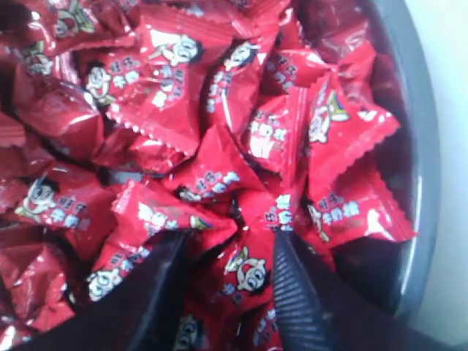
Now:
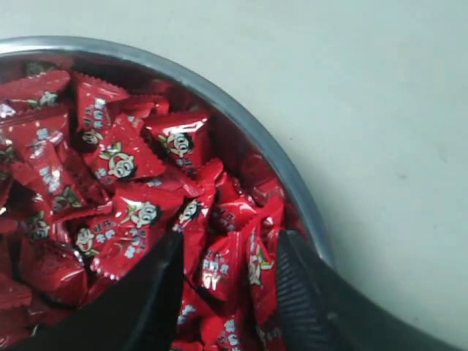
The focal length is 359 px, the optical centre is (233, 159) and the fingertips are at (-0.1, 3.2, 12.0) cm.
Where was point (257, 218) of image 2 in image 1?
[329, 73]
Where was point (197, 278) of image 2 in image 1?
[245, 142]
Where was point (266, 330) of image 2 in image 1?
[323, 210]
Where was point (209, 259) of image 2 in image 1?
[260, 122]
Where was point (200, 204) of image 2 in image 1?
[255, 47]
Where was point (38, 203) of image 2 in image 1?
[35, 30]
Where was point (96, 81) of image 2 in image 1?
out of view
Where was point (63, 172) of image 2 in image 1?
out of view
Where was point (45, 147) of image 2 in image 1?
out of view
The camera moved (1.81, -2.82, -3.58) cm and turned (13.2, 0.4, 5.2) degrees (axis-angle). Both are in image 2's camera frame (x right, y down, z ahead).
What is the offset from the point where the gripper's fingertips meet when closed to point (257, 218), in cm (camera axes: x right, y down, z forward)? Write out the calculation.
In image 1: (329, 73)
Lens distortion: small
With the camera's turn undone = (329, 73) rotated by (-13.2, -0.4, -5.2) degrees = (319, 149)
Disparity in y = 149 − 218 = -69 px
Pixels from centre = 149 − 159 = -10 px
Depth = (focal length × move down − pixels from centre × move ahead) ÷ disparity = (359 × (-2.82) − (-10) × (-3.58)) ÷ (-69) = (-1012.38 − 35.8) ÷ (-69) = -1048.18 ÷ (-69) = 15.2 cm
Right of the camera = (x − centre x) × depth ÷ focal length = (257 − 233) × 15.2 ÷ 359 = 1.0 cm
Down from the camera = (y − centre y) × depth ÷ focal length = (218 − 159) × 15.2 ÷ 359 = 2.5 cm
From the fingertips = (right, down, depth) − fingertips = (1.0, 2.5, 15.2) − (-0.1, 3.2, 12.0) = (1.1, -0.7, 3.2) cm
Between the fingers? no
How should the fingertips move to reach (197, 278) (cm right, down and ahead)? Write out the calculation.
In image 1: (245, 142)
Lens distortion: small
With the camera's turn undone = (245, 142) rotated by (-13.2, -0.4, -5.2) degrees = (245, 224)
Disparity in y = 224 − 278 = -54 px
Pixels from centre = 224 − 159 = 65 px
Depth = (focal length × move down − pixels from centre × move ahead) ÷ disparity = (359 × (-2.82) − 65 × (-3.58)) ÷ (-54) = (-1012.38 − (-232.7)) ÷ (-54) = -779.68 ÷ (-54) = 14.4 cm
Right of the camera = (x − centre x) × depth ÷ focal length = (197 − 233) × 14.4 ÷ 359 = -1.4 cm
Down from the camera = (y − centre y) × depth ÷ focal length = (278 − 159) × 14.4 ÷ 359 = 4.8 cm
From the fingertips = (right, down, depth) − fingertips = (-1.4, 4.8, 14.4) − (-0.1, 3.2, 12.0) = (-1.3, 1.6, 2.4) cm
Between the fingers? no
